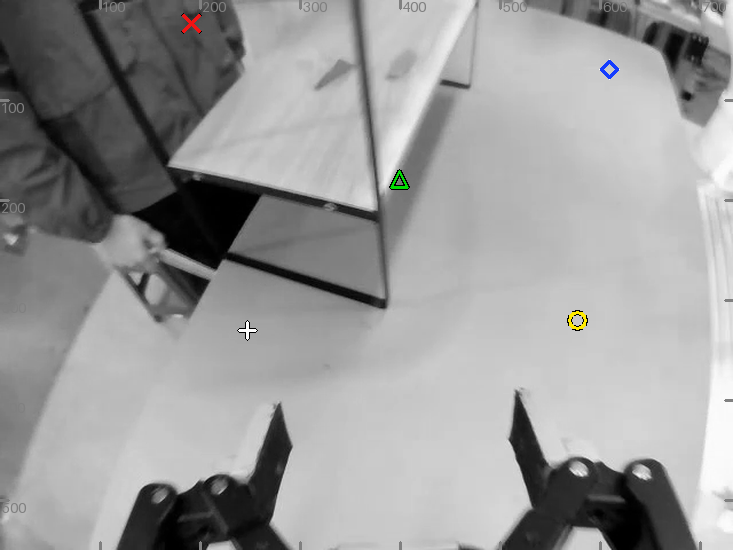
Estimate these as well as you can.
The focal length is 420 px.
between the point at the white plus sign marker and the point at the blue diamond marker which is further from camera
point at the blue diamond marker
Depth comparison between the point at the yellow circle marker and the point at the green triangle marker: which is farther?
point at the green triangle marker
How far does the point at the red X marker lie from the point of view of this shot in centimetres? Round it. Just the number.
47
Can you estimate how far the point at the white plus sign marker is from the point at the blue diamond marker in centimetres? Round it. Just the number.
76
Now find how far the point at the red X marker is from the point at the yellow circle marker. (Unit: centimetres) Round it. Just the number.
62
